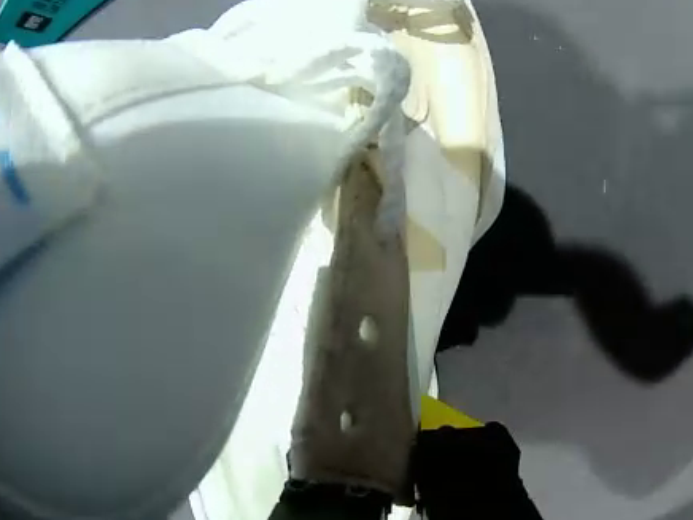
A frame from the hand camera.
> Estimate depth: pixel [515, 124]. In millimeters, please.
Estimated at 130 mm.
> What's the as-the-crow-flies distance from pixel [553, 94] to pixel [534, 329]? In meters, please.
Around 0.114 m.
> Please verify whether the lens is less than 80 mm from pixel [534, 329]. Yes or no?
no
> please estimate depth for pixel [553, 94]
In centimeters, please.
Somewhere near 12.2 cm.
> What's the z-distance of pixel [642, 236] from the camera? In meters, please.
Roughly 0.114 m.
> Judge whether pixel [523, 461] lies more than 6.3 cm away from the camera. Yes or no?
yes
